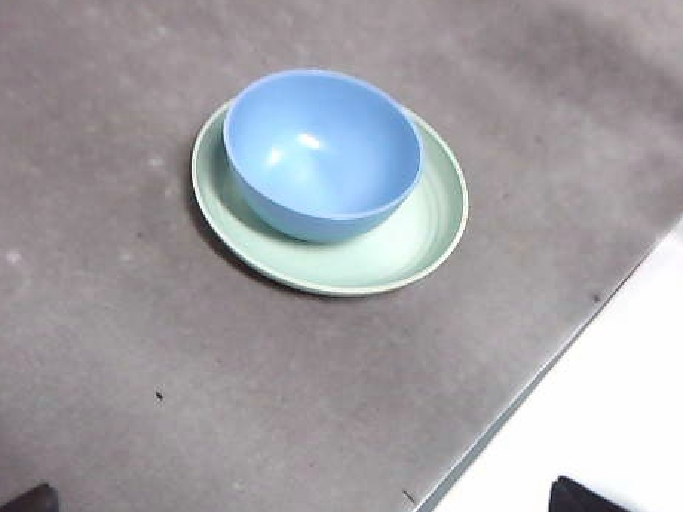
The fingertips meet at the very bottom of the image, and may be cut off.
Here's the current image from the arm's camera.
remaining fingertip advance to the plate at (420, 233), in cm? 38.8 centimeters
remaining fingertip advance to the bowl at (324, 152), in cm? 42.1 centimeters
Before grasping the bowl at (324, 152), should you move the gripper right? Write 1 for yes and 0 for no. 1
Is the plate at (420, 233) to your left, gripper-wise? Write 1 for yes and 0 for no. 0
